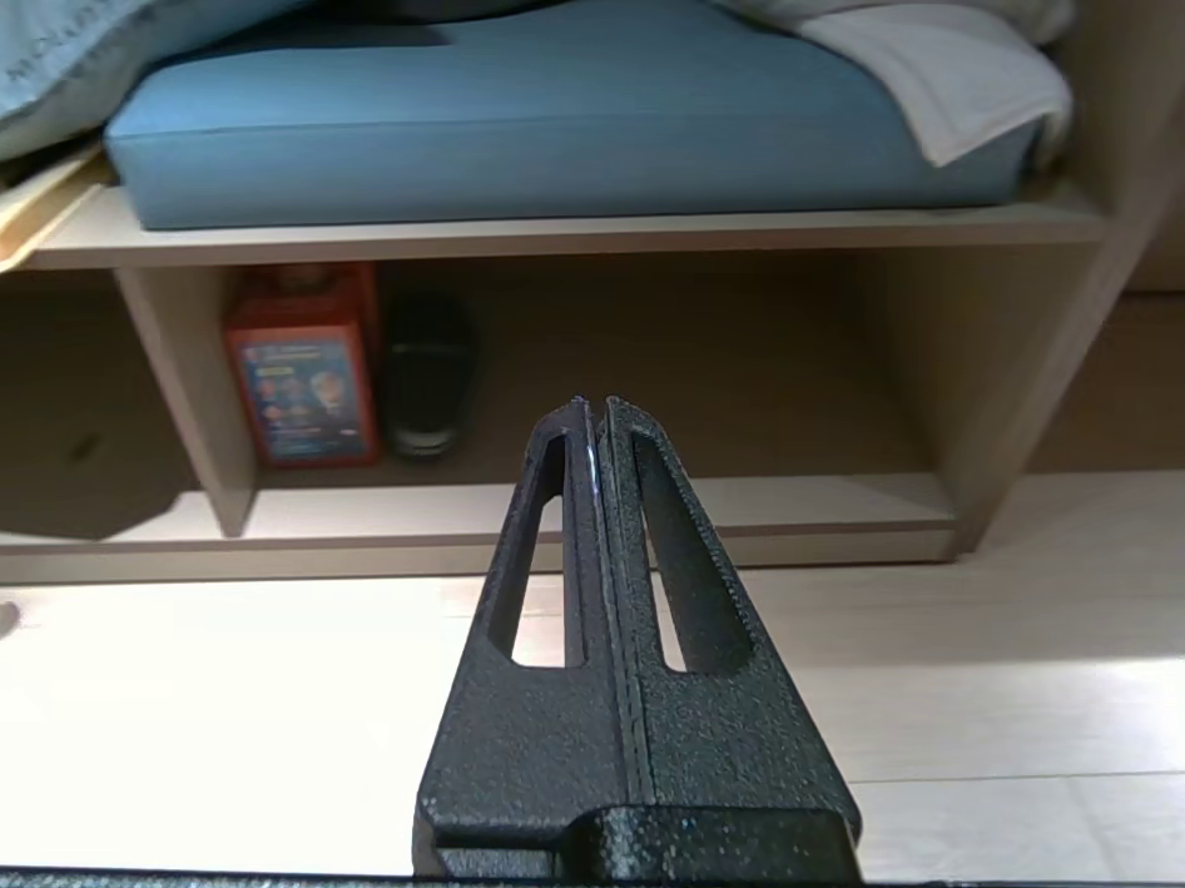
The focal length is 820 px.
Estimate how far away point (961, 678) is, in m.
0.831
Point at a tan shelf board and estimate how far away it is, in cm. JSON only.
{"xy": [100, 242], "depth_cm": 64.0}
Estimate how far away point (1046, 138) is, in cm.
63.5
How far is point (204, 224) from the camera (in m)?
0.641
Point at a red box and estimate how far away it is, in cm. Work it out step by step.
Pixel: (296, 346)
Endpoints: (234, 368), (368, 364)
Apparent size = √((368 - 234)² + (368 - 364)²) = 134 px
Real size ≈ 14.0 cm
Distance from the camera = focal length × real size / apparent size = 820 × 14.0 / 134 = 85.7 cm
